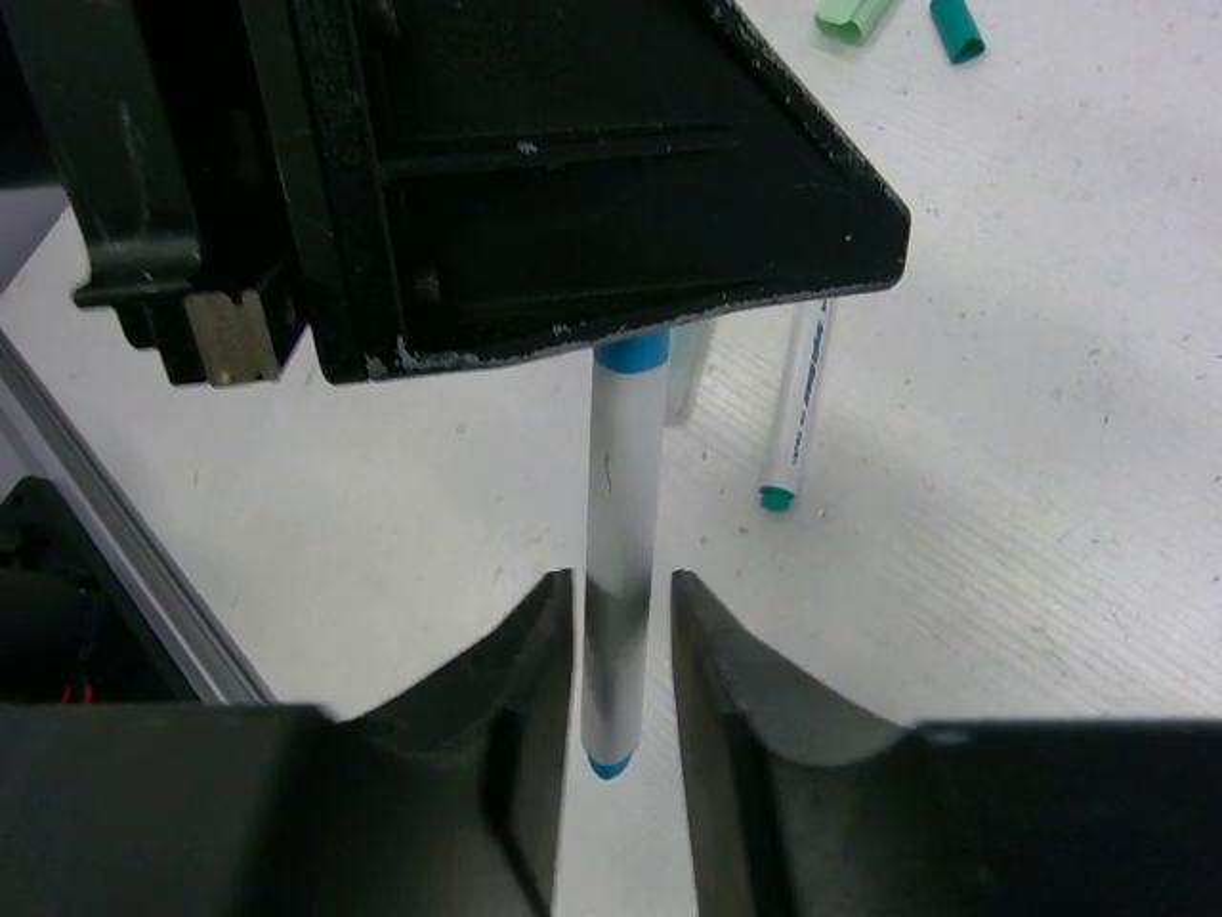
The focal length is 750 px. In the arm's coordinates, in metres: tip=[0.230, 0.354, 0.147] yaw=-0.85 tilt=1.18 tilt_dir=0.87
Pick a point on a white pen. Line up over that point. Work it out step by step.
White pen: pixel (631, 367)
Going straight down, the gripper lands at: (619, 560)
Offset right in the image ≈ 0.016 m
Offset up in the image ≈ 0.023 m
Image right, in the arm's axes = (cos(yaw), sin(yaw)) = (cos(-0.85), sin(-0.85)) = (0.660, -0.751)
Image up, in the arm's axes = (-sin(yaw), cos(yaw)) = (0.751, 0.660)
Move = offset right × image right + offset up × image up = 0.016 × (0.660, -0.751) + 0.023 × (0.751, 0.660) = (0.028, 0.003) m
Target = tip + move = (0.230, 0.354) + (0.028, 0.003) = (0.258, 0.357) m
Length of the move = √(0.028² + 0.003²) = 0.028 m
Already lined up (within 0.02 m)? 0.028 ≥ 0.02, so no
